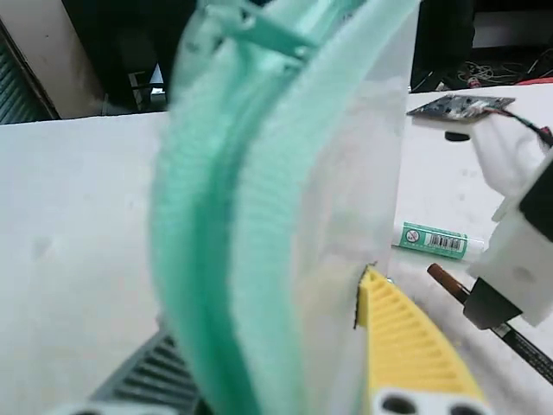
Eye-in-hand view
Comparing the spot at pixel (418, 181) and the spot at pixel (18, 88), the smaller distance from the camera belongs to the spot at pixel (418, 181).
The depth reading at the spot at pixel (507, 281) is 200 mm.
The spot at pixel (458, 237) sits 304 mm from the camera.
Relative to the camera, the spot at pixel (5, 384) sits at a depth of 236 mm.
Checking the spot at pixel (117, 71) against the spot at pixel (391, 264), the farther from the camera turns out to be the spot at pixel (117, 71).
